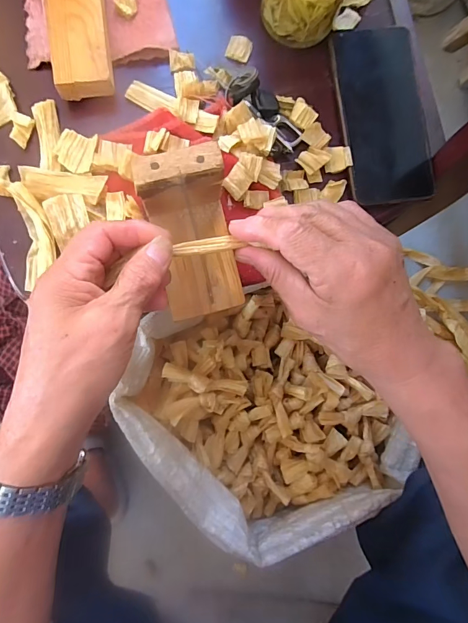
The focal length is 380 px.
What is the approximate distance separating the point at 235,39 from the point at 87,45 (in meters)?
0.130

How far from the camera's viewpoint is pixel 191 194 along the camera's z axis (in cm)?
26.9

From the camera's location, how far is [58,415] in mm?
205

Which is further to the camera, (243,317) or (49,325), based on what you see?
(243,317)

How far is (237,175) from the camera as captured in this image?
0.313 meters

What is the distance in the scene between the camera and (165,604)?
70.0 centimetres

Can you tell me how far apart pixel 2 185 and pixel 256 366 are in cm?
29.5

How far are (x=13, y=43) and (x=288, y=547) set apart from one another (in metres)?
0.512

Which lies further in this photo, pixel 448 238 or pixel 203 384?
pixel 448 238

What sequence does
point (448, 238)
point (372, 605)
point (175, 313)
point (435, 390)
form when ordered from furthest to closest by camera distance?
1. point (448, 238)
2. point (372, 605)
3. point (175, 313)
4. point (435, 390)

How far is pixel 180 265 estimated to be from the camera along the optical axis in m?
0.302

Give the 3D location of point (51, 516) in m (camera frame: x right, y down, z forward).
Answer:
(-0.111, 0.125, 0.232)

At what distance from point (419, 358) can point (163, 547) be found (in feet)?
2.315

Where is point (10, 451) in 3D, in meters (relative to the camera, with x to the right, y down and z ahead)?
(-0.120, 0.075, 0.204)

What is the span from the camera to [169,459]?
0.348 m

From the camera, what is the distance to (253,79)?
1.022 feet

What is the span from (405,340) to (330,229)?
81 mm

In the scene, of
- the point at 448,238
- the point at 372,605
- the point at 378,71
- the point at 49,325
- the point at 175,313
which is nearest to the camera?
the point at 49,325

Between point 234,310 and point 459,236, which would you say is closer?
point 234,310

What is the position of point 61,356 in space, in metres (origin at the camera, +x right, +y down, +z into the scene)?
(-0.092, 0.024, 0.201)

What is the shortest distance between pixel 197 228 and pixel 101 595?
0.390 meters

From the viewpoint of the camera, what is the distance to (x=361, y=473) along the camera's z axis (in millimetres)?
416

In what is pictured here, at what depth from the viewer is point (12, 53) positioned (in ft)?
1.064
